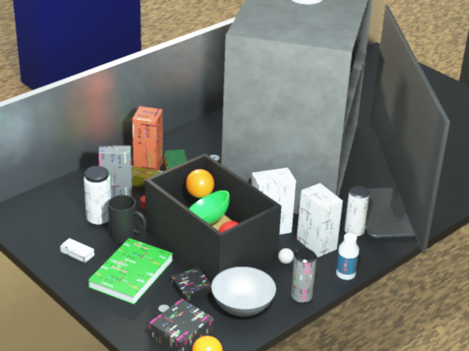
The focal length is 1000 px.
* **lens-to-spot at (89, 343) distance (feet):** 10.7
* **the ball at (286, 256) distance to camera (feet):** 8.3
* **depth at the monitor at (405, 141) (feet):** 8.4
* **distance from camera to the box at (319, 219) (feet):** 8.3
* **distance from the ball at (286, 256) to the book at (130, 270) (feet):** 1.3
* **sensor-to-book at (130, 270) distance (feet):** 8.1
